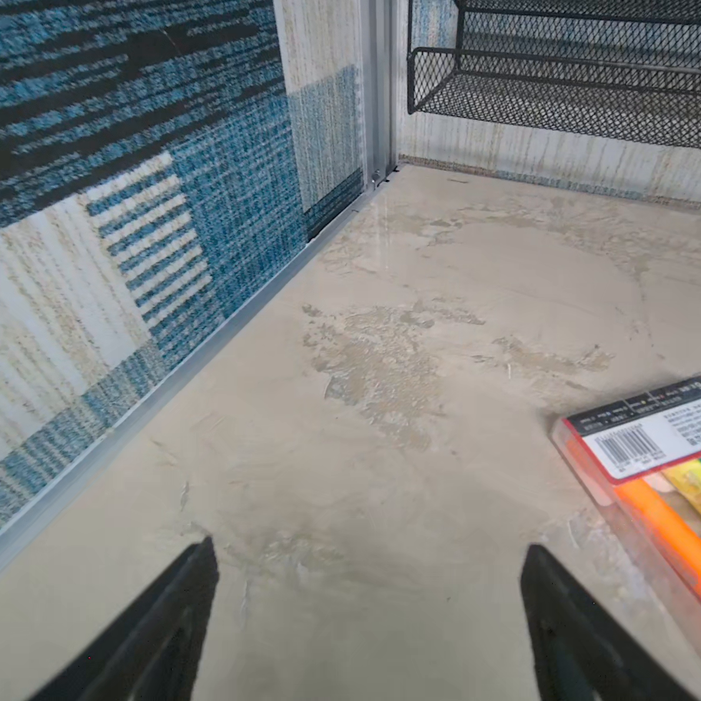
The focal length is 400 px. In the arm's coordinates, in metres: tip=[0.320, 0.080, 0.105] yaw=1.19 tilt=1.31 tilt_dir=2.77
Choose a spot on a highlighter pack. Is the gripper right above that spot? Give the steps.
Highlighter pack: at (667, 454)
Spot straight below the gripper: (370, 666)
Gap right in the picture: about 0.143 m
Gap up in the picture: about 0.068 m
Picture right, in the arm's axes = (cos(yaw), sin(yaw)) = (cos(1.19), sin(1.19)) = (0.372, 0.928)
Picture up, in the arm's axes = (-sin(yaw), cos(yaw)) = (-0.928, 0.372)
Move = gap right * picture right + gap up * picture up = 0.143 * (0.372, 0.928) + 0.068 * (-0.928, 0.372) = (-0.010, 0.158) m
New position = tip + move = (0.320, 0.080) + (-0.010, 0.158) = (0.310, 0.238) m
Distance to move = sqrt((-0.010)^2 + 0.158^2) = 0.158 m
Lined up (within 0.02 m)? 0.158 >= 0.02, so no
